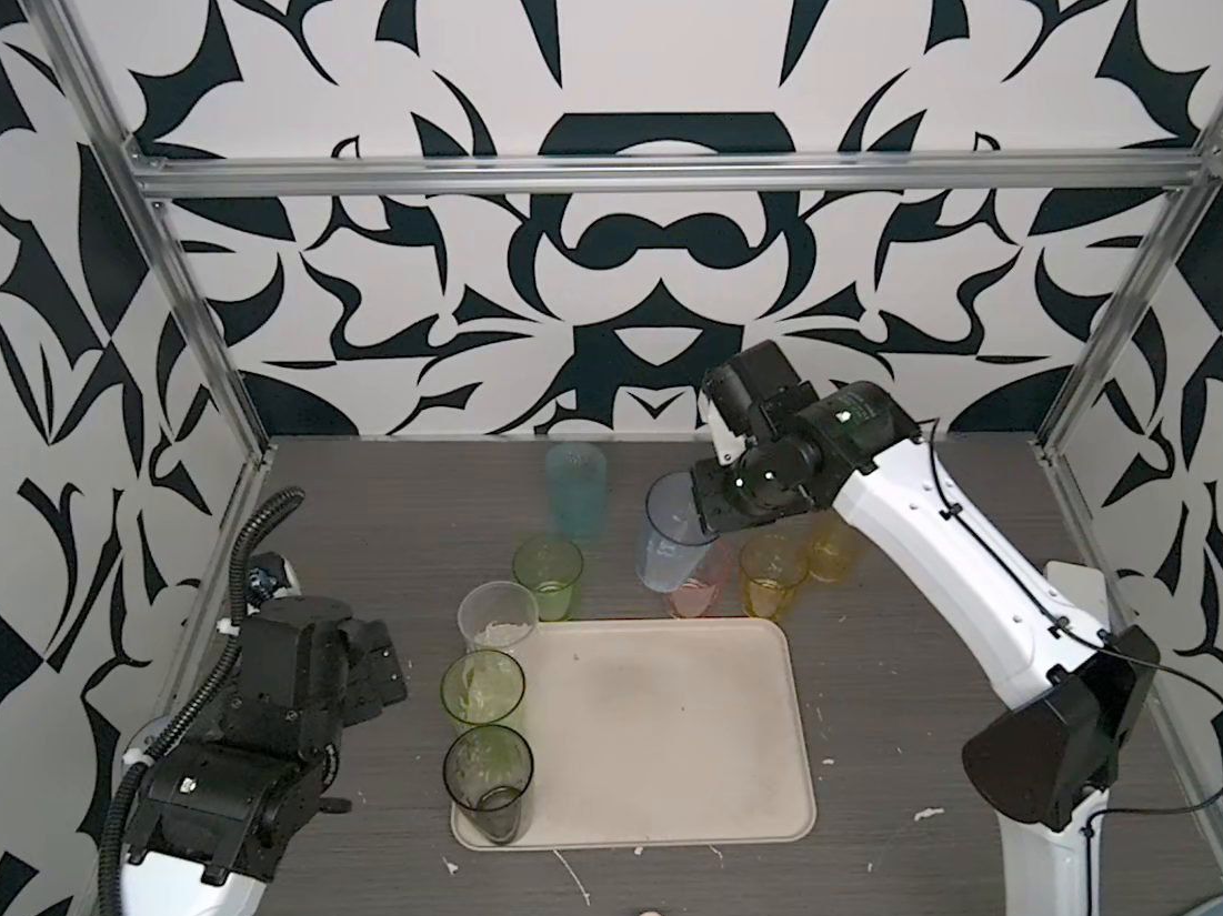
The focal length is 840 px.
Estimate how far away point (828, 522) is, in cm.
100.0
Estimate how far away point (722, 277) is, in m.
1.086
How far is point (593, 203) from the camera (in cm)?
101.8
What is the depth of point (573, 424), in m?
1.261
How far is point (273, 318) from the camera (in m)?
1.125
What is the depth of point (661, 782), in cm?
90.7
